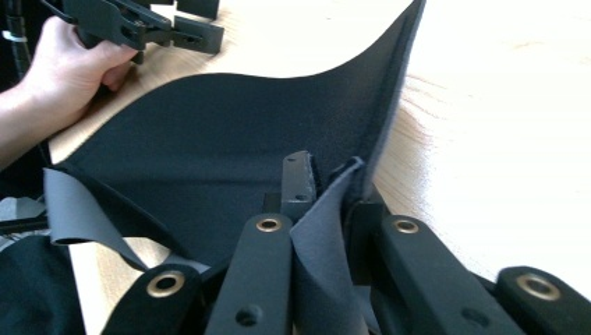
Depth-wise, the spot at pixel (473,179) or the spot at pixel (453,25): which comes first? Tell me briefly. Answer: The spot at pixel (473,179) is nearer the lens.
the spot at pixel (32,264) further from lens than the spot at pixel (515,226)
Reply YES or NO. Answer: YES
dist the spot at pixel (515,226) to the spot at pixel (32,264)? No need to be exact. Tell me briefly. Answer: Close to 352mm.
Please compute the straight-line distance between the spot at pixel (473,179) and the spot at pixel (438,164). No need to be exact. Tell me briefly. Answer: Roughly 16mm in a straight line.
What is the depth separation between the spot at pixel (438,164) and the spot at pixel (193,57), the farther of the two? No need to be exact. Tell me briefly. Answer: The gap is 155mm.
